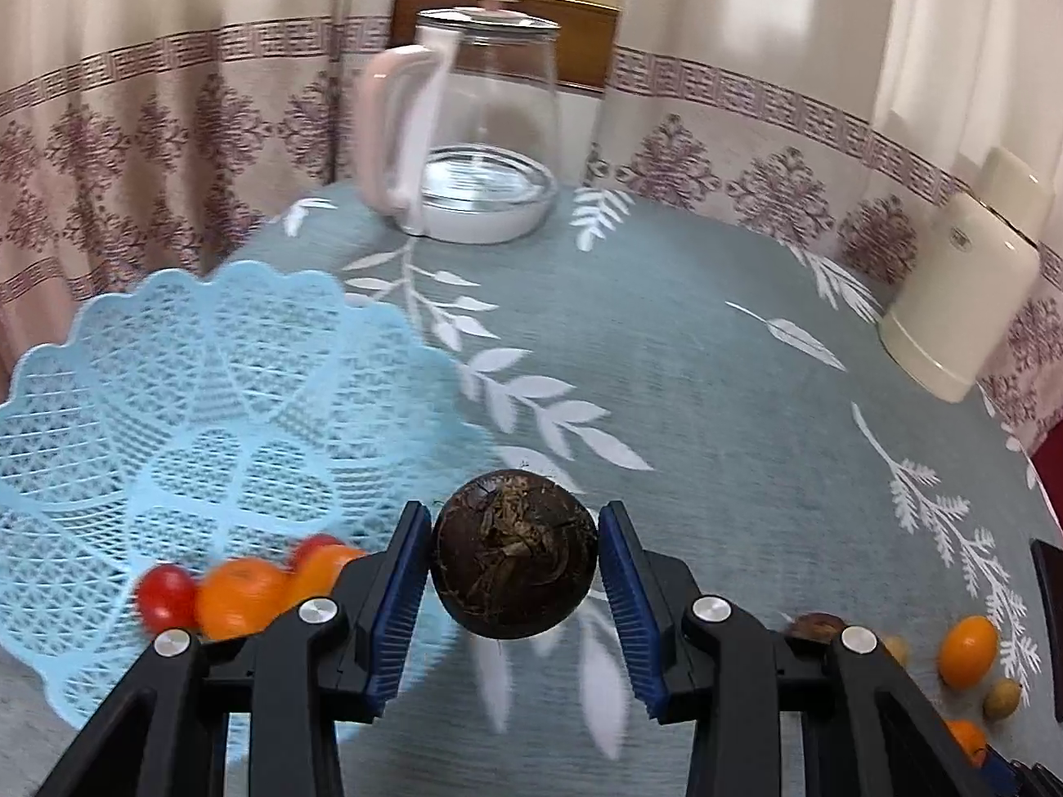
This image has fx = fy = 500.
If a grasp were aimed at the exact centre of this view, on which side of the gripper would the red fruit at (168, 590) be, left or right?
Left

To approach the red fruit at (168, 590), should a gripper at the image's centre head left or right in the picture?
Left

